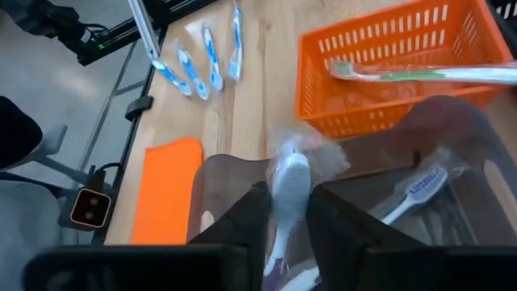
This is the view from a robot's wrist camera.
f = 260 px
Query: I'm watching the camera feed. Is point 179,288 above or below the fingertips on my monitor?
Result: Below.
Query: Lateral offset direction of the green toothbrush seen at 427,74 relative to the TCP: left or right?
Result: Right.
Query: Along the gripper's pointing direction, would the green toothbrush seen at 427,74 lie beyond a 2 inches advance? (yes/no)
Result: Yes.
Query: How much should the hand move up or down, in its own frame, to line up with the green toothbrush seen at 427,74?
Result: Up by 1.5 inches.
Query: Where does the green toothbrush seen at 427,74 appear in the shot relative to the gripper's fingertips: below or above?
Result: Above.
